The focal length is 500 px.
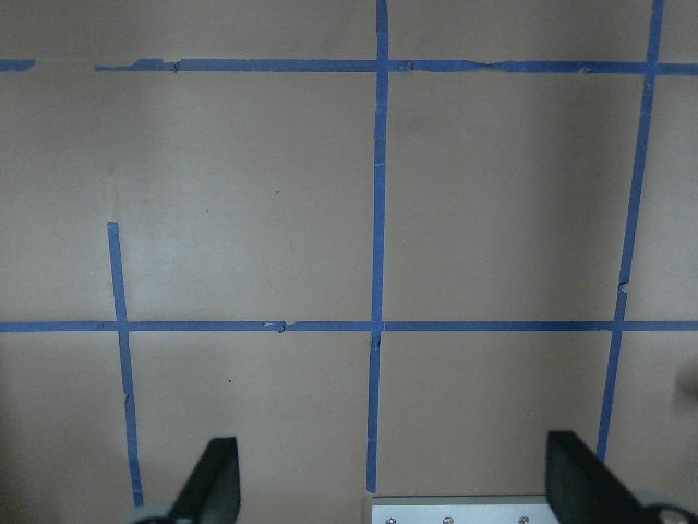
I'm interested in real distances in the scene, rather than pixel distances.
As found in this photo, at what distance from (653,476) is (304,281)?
16.83 inches

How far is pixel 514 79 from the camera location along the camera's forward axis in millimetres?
443

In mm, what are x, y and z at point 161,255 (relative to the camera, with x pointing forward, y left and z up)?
(472, 181, 2)

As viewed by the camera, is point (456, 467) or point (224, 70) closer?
point (224, 70)

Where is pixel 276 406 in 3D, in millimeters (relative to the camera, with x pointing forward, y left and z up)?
(510, 80, -149)

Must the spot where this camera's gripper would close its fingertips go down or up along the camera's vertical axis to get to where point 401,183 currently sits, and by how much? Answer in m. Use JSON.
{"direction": "up", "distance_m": 0.128}

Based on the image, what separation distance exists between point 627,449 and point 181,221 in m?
0.508

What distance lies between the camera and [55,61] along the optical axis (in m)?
0.432

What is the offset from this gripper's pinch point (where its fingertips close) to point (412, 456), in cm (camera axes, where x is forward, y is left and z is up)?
(36.6, -4.9, -14.6)

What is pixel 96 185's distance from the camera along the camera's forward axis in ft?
1.495

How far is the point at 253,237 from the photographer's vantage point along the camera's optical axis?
0.470m

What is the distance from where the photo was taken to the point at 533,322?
0.495 metres

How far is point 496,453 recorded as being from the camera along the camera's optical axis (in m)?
0.526

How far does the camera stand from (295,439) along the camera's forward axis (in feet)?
1.701

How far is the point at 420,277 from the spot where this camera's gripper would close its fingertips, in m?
0.329

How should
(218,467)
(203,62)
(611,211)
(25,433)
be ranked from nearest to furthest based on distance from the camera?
(218,467)
(203,62)
(611,211)
(25,433)

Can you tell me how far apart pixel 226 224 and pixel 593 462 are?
39.5 centimetres

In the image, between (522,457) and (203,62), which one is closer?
(203,62)

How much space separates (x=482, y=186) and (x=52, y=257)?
405 millimetres

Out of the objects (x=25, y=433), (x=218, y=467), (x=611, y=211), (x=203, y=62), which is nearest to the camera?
(x=218, y=467)

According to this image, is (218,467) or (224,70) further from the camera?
(224,70)

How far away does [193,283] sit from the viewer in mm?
478

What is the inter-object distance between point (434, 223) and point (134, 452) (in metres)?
0.384

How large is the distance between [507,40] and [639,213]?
202 mm

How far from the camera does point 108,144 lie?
44.8cm

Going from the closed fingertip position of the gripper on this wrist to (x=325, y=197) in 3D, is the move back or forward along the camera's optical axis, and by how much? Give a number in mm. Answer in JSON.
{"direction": "forward", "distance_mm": 303}

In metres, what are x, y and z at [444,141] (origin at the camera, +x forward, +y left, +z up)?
(0.454, -0.080, 0.106)
